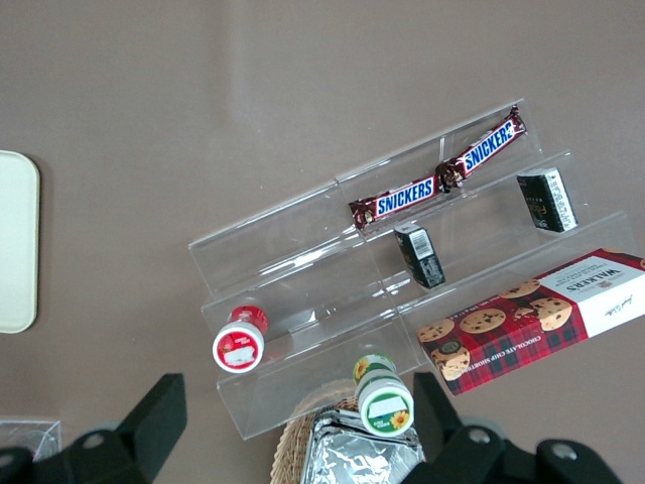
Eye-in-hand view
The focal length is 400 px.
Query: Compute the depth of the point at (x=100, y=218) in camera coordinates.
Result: 55.8 centimeters.
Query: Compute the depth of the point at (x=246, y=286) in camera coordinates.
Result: 56.7 centimeters.
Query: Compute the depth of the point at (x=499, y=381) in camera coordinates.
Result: 62.5 centimeters.
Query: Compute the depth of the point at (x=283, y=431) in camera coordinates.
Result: 57.9 centimeters.
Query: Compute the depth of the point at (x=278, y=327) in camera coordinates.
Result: 59.7 centimeters.
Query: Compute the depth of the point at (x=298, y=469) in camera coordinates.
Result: 58.4 centimeters.
